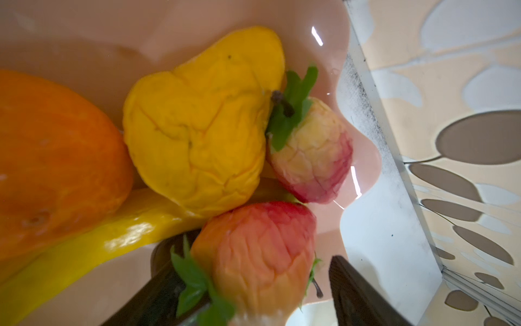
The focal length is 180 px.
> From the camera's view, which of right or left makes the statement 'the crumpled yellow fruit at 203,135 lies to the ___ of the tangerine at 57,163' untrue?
left
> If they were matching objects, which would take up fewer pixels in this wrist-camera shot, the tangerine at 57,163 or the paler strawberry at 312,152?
the paler strawberry
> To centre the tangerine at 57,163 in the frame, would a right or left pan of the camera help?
left
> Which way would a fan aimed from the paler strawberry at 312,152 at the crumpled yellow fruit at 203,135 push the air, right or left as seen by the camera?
left
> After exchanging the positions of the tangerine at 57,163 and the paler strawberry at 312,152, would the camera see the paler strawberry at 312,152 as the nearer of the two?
yes
